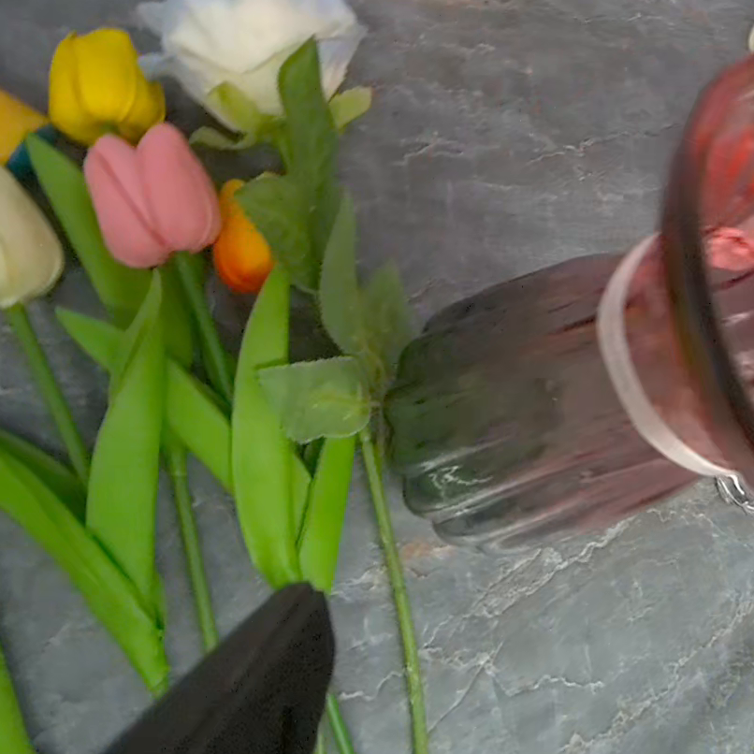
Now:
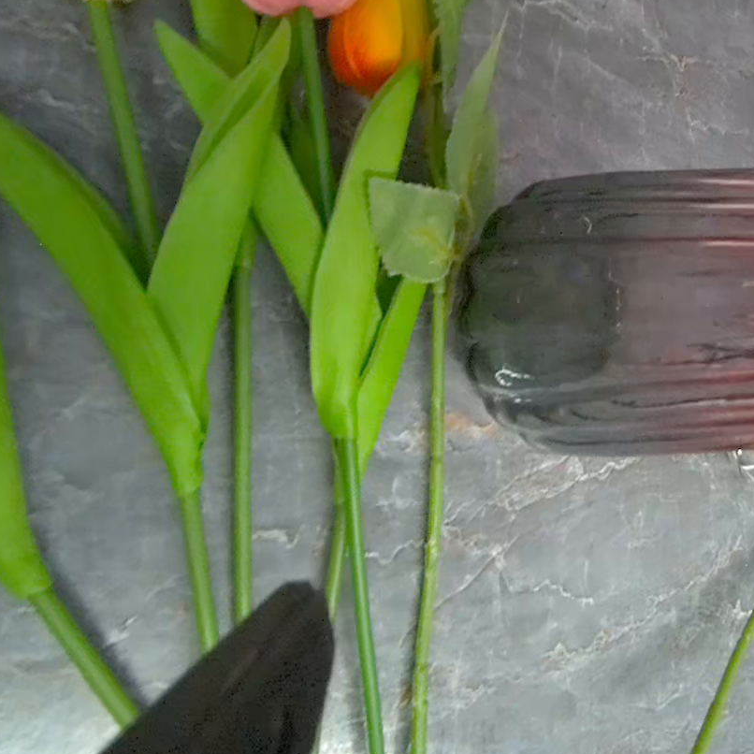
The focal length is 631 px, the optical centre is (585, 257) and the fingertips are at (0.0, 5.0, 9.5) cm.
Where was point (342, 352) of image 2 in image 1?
[273, 522]
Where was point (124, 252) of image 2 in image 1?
[63, 498]
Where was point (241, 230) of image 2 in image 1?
[159, 449]
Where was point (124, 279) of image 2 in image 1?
[66, 521]
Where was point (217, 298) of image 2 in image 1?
[147, 512]
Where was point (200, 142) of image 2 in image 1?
[110, 390]
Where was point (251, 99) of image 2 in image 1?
[139, 343]
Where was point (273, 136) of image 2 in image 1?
[169, 363]
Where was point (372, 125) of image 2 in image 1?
[252, 327]
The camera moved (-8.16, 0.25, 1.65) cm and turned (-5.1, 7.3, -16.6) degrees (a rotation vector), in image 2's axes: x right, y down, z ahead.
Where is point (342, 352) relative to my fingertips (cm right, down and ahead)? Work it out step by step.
In image 1: (273, 522)
Lens distortion: small
With the camera's turn undone = (273, 522) rotated by (5.1, -7.3, 16.6) degrees = (117, 362)
Shift in x = 117 - 342 = -225 px
Pixels from centre = 117 - 585 = -468 px
Depth = (focal length × move right - pixels from centre × move ahead) / shift = (631 × (-8.16) - (-468) × 1.65) / (-225) = (-5148.96 - (-772.2)) / (-225) = -4376.76 / (-225) = 19.5 cm
Right of the camera ≈ -7.5 cm
Down from the camera ≈ 2.7 cm
Offset = (right, down, depth) - fingertips = (-7.5, 2.7, 19.5) - (0.0, 5.0, 9.5) = (-7.5, -2.3, 10.0) cm
If I closed now, would that point be between the fingertips? no
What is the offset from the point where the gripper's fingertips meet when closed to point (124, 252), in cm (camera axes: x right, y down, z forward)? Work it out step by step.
In image 1: (63, 498)
Lens distortion: small
With the camera's turn undone = (63, 498) rotated by (5.1, -7.3, 16.6) degrees = (-122, 277)
Shift in x = -122 - 124 = -246 px
Pixels from centre = -122 - 585 = -707 px
Depth = (focal length × move right - pixels from centre × move ahead) / shift = (631 × (-8.16) - (-707) × 1.65) / (-246) = (-5148.96 - (-1166.55)) / (-246) = -3982.41 / (-246) = 16.2 cm
Right of the camera = (x - centre x) × depth / focal length = (124 - 585) × 16.2 / 631 = -11.8 cm
Down from the camera = (y - centre y) × depth / focal length = (252 - 257) × 16.2 / 631 = -0.1 cm
Offset = (right, down, depth) - fingertips = (-11.8, -0.1, 16.2) - (0.0, 5.0, 9.5) = (-11.8, -5.1, 6.7) cm
If I closed now, would that point be between the fingertips? no
